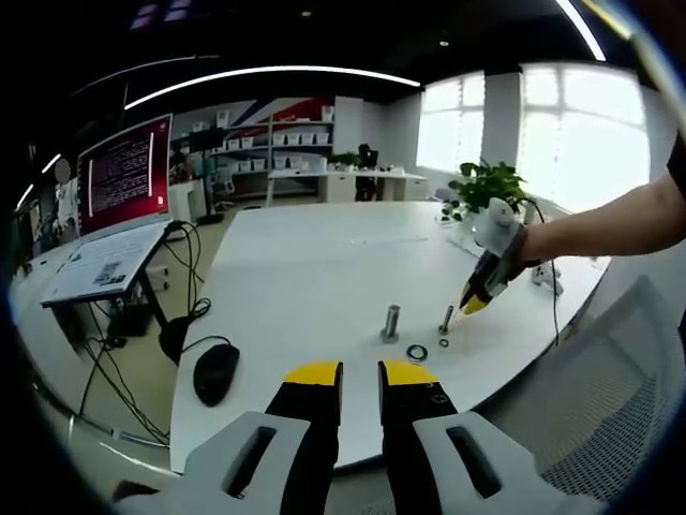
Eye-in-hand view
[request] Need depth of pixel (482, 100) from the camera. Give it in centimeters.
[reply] Estimated at 236.6 centimeters.
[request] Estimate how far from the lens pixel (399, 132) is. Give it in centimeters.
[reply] 486.5 centimeters from the camera.
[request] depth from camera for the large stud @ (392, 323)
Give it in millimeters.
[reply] Maybe 361 millimeters.
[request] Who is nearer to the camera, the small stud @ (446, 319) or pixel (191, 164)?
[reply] Going with the small stud @ (446, 319).
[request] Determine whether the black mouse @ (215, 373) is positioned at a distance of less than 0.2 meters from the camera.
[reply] No
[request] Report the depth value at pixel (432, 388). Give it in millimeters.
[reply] Pixel (432, 388) sits about 77 millimeters away.
